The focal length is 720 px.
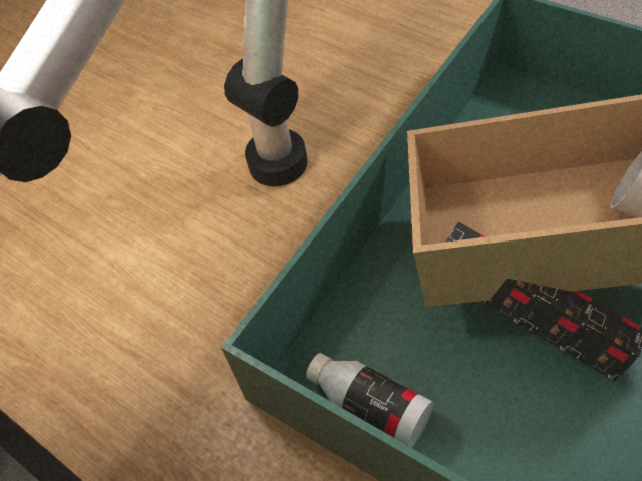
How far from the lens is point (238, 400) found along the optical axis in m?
0.765

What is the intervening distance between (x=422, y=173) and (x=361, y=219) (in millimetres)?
89

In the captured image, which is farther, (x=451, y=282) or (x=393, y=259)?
(x=393, y=259)

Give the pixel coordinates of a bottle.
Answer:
(372, 397)

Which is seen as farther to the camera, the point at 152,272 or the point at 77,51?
the point at 152,272

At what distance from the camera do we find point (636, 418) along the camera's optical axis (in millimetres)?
704

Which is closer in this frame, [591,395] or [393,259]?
[591,395]

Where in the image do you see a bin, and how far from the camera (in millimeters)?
(556, 191), 792 millimeters

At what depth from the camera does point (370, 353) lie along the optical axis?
777 mm

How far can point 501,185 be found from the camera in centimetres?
81.8

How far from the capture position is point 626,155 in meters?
0.793

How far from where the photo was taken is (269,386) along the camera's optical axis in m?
0.673

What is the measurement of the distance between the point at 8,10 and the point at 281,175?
2.131ft

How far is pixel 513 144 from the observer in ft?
2.591

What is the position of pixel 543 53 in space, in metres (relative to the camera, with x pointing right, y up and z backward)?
(0.298, 0.251, -0.964)

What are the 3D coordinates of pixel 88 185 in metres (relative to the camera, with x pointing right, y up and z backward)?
(-0.310, 0.073, -0.971)

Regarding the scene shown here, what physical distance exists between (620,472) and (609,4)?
183.5 cm

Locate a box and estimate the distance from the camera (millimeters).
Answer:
(568, 320), 687 millimeters

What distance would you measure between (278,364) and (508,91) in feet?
1.633

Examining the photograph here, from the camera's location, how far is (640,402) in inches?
28.08
